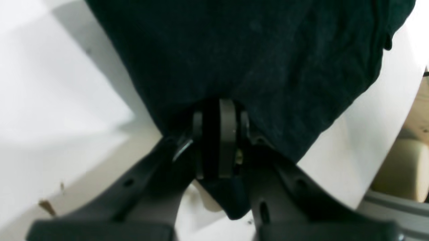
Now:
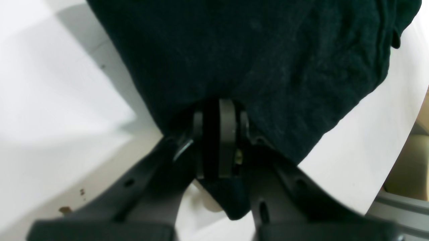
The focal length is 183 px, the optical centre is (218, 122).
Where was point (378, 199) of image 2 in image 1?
[367, 198]
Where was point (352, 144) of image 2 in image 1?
[343, 145]
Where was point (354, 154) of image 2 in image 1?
[345, 155]
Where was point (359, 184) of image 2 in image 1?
[348, 184]
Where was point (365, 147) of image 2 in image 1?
[354, 148]
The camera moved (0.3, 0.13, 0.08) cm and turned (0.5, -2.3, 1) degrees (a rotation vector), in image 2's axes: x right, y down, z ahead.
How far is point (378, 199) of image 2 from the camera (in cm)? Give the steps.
In image 1: (367, 198)
Lens distortion: small
With the camera's turn undone = (367, 198) rotated by (-0.5, 2.3, -1) degrees = (382, 200)
Disparity in x = 382 - 378 = 4 px, too small to triangulate
Depth ≈ 22.7 cm
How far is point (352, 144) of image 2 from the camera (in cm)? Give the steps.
In image 1: (343, 145)
Lens distortion: small
With the camera's turn undone = (343, 145) rotated by (-0.5, 2.3, -1) degrees = (355, 145)
Disparity in x = 355 - 352 = 3 px, too small to triangulate
Depth ≈ 19.7 cm
